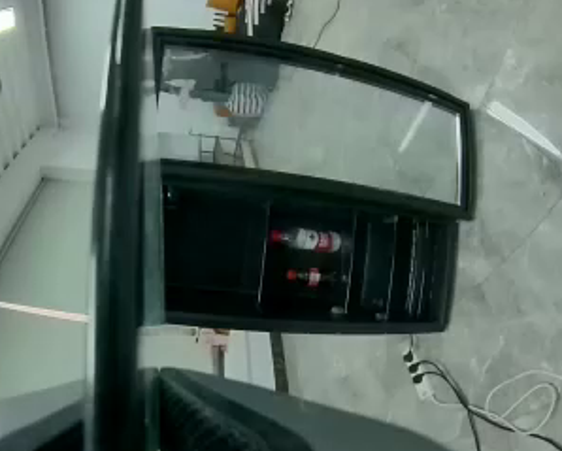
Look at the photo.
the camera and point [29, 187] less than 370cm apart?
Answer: Yep
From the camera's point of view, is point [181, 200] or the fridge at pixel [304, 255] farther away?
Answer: The fridge at pixel [304, 255]
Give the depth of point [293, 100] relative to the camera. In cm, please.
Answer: 78cm
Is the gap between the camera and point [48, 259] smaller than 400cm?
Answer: Yep
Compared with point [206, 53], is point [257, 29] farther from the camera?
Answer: Yep
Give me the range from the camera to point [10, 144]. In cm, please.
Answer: 215cm
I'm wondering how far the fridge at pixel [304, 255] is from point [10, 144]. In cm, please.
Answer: 341cm
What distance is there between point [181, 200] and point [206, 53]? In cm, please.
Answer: 39cm
